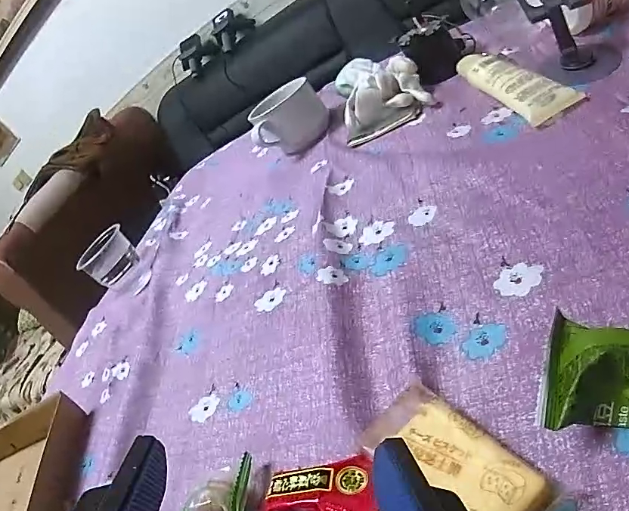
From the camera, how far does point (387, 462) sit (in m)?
0.103

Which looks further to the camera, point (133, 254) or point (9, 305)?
point (9, 305)

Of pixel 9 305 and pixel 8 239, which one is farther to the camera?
pixel 9 305

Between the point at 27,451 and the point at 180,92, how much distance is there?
1.535 m

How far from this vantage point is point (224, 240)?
49.1cm

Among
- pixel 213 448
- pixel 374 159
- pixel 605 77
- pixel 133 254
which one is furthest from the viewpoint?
pixel 133 254

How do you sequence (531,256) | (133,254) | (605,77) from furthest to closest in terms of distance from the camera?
(133,254) → (605,77) → (531,256)

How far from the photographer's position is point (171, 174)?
5.750 feet

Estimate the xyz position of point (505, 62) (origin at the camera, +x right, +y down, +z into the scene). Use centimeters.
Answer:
(16.8, -17.3, 36.0)

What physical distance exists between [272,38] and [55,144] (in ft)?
4.641

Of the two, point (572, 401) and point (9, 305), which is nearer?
point (572, 401)

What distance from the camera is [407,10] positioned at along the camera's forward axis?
49.78 inches

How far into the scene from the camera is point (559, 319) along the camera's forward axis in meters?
0.168

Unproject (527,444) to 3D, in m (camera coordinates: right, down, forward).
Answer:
(0.086, 0.071, 0.160)

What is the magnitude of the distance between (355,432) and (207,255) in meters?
0.318

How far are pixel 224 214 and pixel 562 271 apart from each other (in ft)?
1.376

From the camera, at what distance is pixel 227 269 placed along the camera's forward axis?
0.423 m

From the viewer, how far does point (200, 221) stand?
0.593 metres

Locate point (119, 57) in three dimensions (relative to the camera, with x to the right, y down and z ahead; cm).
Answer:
(-81.9, -89.9, 178.8)

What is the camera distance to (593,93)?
28.8 centimetres

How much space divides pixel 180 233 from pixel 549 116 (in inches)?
18.20

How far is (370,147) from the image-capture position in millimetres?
438

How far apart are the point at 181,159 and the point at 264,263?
1.473m
